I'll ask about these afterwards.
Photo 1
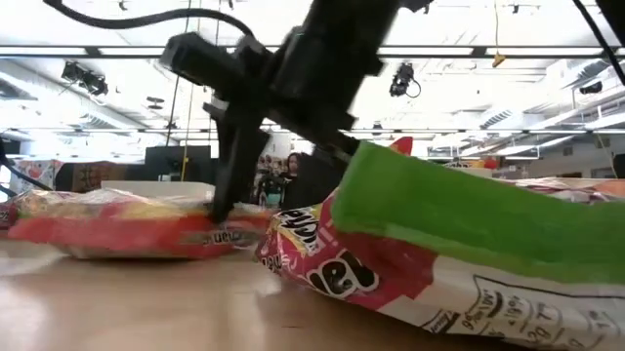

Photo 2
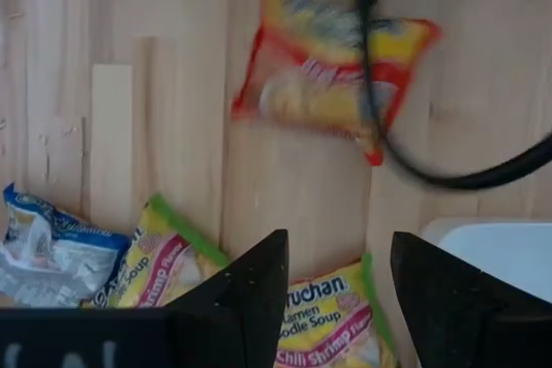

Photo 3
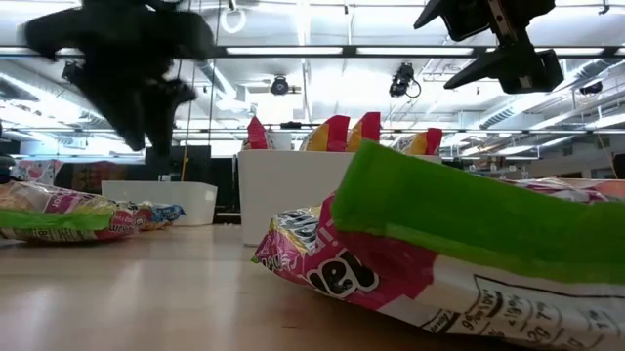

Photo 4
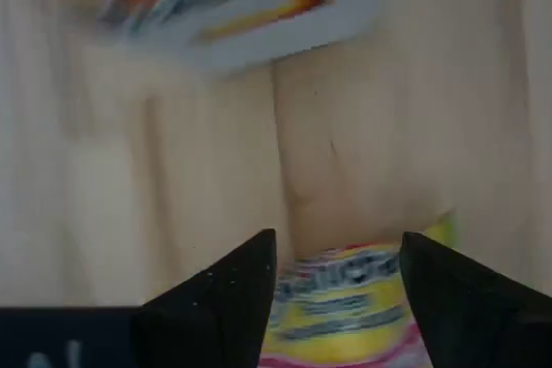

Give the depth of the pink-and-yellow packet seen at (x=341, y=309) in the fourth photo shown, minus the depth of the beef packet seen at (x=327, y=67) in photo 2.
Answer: -13.3 cm
